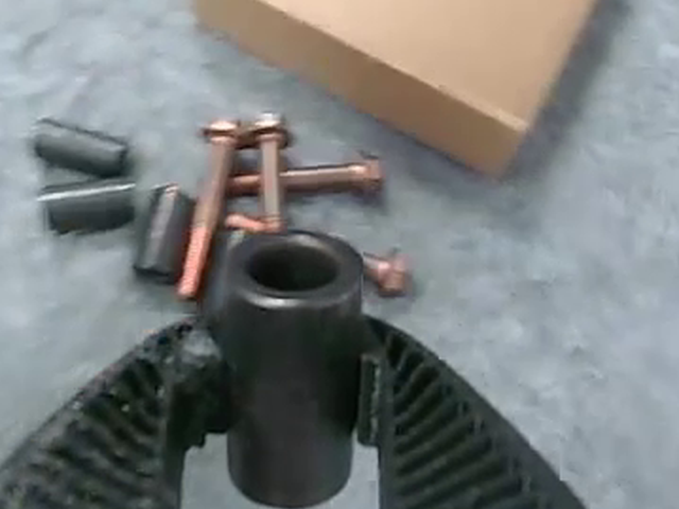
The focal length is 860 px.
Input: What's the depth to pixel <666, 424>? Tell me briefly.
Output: Depth: 330 mm.
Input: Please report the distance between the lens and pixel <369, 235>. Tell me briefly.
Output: Pixel <369, 235> sits about 338 mm away.
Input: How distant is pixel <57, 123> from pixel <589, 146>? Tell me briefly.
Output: About 218 mm.
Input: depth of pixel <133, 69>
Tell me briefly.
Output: Looks like 348 mm.
